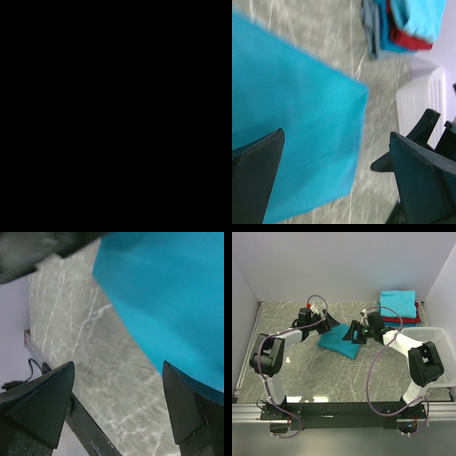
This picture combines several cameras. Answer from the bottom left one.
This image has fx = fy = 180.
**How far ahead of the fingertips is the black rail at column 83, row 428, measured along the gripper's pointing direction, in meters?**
approximately 0.054 m

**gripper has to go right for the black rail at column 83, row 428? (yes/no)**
no

